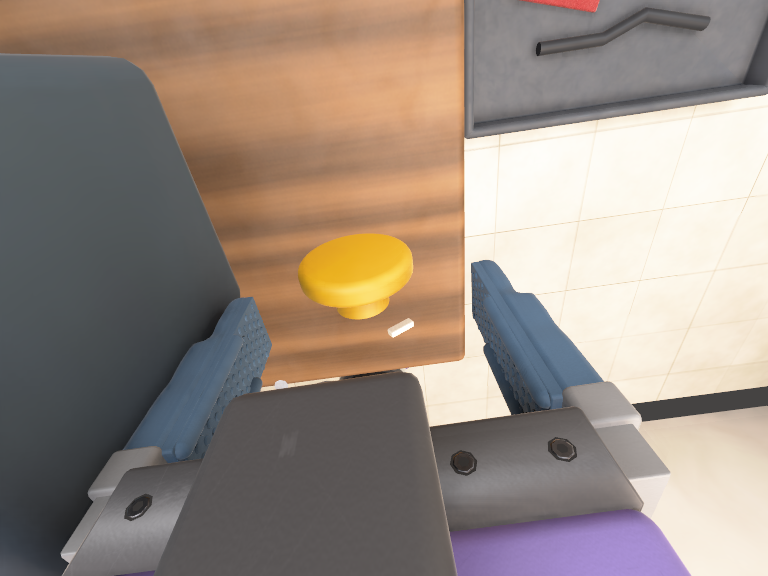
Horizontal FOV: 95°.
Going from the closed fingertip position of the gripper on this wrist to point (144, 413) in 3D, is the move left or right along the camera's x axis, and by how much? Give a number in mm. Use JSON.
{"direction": "left", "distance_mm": 60}

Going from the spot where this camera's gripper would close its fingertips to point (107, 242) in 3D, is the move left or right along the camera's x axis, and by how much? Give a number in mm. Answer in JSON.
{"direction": "left", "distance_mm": 67}

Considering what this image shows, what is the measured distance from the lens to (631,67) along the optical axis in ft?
3.24

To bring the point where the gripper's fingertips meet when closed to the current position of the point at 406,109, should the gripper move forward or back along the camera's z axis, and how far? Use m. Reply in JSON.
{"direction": "forward", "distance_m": 0.069}

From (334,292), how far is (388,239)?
0.142 feet

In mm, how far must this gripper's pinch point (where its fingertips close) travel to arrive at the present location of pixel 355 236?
37

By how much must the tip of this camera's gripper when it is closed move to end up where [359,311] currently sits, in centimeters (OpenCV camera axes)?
(-0.3, 0.3, 0.1)

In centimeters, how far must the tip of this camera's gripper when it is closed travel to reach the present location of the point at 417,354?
20.0

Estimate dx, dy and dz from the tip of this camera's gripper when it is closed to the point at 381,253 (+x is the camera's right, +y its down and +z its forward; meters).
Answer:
(0.007, -0.023, -0.003)

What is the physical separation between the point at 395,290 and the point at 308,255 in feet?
0.15

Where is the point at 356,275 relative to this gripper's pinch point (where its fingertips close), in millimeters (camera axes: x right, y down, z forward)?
(-3, -13, -16)

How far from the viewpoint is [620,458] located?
7.0 cm

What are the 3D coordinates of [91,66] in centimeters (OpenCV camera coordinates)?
(-8.5, -6.4, 10.2)

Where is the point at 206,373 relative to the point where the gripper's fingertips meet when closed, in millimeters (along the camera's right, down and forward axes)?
(-49, 19, -46)

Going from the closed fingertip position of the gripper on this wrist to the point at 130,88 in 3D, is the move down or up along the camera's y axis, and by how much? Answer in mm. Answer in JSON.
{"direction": "up", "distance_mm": 72}

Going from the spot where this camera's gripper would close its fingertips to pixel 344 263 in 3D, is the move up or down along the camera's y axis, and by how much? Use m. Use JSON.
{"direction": "up", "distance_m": 0.018}

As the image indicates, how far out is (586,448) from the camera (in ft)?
0.20

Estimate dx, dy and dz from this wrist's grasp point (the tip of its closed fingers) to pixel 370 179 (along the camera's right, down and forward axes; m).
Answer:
(-0.002, -0.085, 0.092)

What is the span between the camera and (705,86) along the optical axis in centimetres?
102.4

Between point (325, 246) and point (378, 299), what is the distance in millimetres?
45
